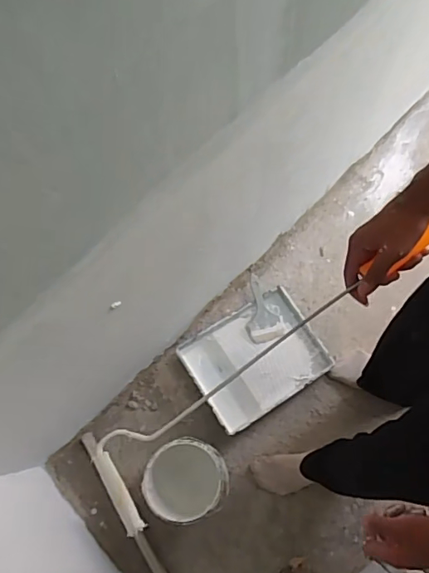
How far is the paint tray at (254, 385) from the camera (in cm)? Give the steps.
Edges: (200, 393), (307, 325)
True size: about 35.5 cm
Size in the image = sqrt((307 - 200)^2 + (393 - 325)^2) = 127 px
Focal length: about 520 px
Distance from the camera = focal length * true size / size in the image = 520 * 35.5 / 127 = 145.4 cm
